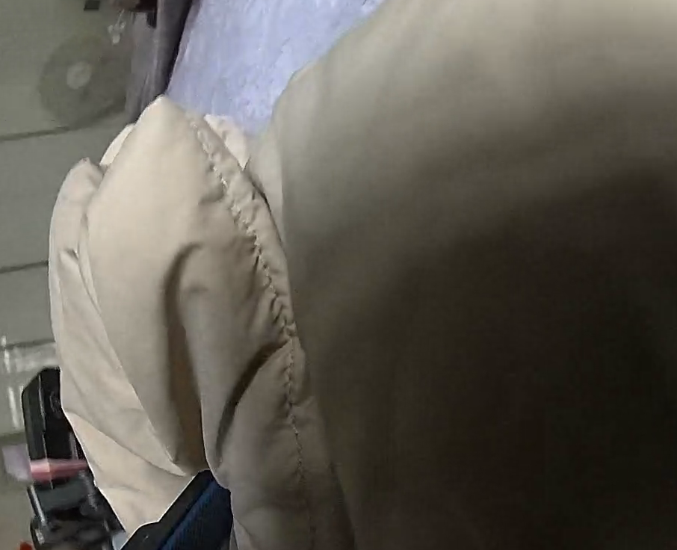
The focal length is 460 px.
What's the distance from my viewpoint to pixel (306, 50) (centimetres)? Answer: I'd estimate 23.9 centimeters.
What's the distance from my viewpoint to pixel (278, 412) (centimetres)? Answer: I'd estimate 10.6 centimeters.
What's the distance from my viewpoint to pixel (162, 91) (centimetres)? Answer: I'd estimate 78.9 centimeters.
